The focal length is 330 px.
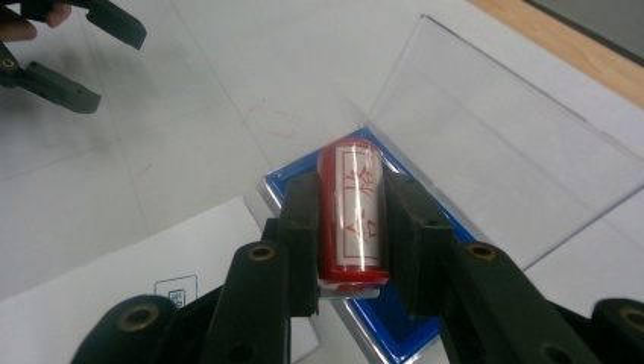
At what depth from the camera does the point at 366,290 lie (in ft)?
0.296

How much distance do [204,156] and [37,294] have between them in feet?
0.413

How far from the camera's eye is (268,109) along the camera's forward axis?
0.274 m

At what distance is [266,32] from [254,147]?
152 mm

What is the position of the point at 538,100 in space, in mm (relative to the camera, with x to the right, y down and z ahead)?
(104, -39, 158)

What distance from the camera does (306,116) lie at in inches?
10.66

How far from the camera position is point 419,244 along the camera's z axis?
0.073m

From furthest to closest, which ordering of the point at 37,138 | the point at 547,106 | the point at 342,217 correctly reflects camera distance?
the point at 37,138 → the point at 547,106 → the point at 342,217

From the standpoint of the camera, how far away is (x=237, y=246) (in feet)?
0.667

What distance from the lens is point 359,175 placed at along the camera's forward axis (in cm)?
9.7

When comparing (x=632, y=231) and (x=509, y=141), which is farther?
(x=632, y=231)

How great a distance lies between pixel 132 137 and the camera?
0.256 metres

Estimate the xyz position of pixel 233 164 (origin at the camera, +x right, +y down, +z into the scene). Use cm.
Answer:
(-6.5, -1.2, 24.2)

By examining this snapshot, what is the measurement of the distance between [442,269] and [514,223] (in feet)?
0.579

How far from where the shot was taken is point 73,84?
211mm

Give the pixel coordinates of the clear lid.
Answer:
(501, 163)

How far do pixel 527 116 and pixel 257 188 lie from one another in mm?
168

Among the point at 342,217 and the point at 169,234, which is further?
the point at 169,234
